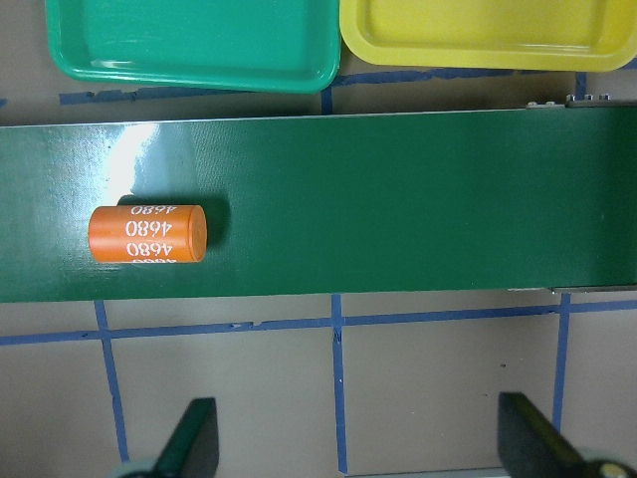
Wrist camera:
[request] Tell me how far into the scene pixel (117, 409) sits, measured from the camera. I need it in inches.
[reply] 20.2 inches.
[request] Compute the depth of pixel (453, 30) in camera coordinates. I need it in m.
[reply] 0.419 meters.
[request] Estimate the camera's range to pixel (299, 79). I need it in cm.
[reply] 41.1 centimeters.
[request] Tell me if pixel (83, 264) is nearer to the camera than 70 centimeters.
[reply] Yep.
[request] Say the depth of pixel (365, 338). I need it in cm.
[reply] 49.2 centimeters.
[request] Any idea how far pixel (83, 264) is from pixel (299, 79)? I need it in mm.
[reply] 250 millimeters.
